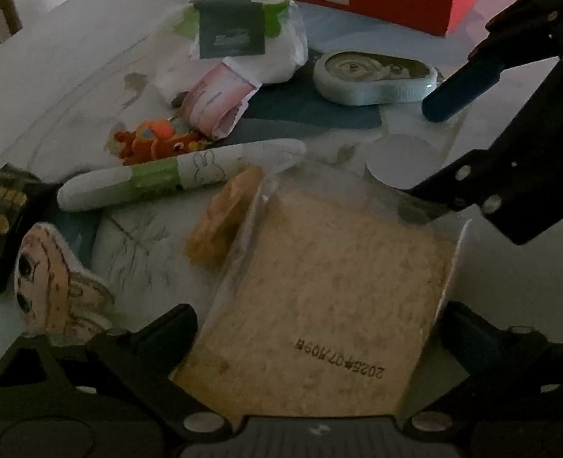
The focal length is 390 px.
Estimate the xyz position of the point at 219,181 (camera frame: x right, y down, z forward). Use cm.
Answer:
(-3.3, -2.4, 20.1)

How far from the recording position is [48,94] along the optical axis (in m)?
0.293

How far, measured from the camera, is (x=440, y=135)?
8.37 inches

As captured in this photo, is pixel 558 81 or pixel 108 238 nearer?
pixel 558 81

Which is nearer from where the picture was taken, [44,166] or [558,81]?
[558,81]

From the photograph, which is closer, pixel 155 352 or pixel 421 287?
pixel 155 352

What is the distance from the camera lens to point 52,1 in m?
0.927

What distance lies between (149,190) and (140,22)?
0.264 m

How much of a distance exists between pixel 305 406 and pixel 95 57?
1.158 ft

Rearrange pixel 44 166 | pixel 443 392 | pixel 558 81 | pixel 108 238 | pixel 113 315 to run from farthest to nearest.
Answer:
pixel 44 166, pixel 108 238, pixel 113 315, pixel 443 392, pixel 558 81

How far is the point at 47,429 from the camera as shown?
2.14 inches

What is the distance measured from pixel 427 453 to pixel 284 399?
0.071 meters

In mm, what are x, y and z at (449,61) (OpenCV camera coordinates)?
(127, -129, 259)

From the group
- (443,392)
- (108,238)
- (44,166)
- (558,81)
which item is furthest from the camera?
(44,166)

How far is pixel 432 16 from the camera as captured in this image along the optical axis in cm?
27.0

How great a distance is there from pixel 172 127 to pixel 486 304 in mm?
195

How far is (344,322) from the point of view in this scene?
0.423ft

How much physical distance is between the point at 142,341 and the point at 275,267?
57 millimetres

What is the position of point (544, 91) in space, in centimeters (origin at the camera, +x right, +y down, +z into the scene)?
(9.0, -4.7, 10.6)

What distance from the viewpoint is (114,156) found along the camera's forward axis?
0.756 ft

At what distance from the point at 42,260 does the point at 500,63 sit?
0.238 m

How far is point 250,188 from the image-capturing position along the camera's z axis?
177 millimetres

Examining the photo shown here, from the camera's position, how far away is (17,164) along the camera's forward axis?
0.794 ft
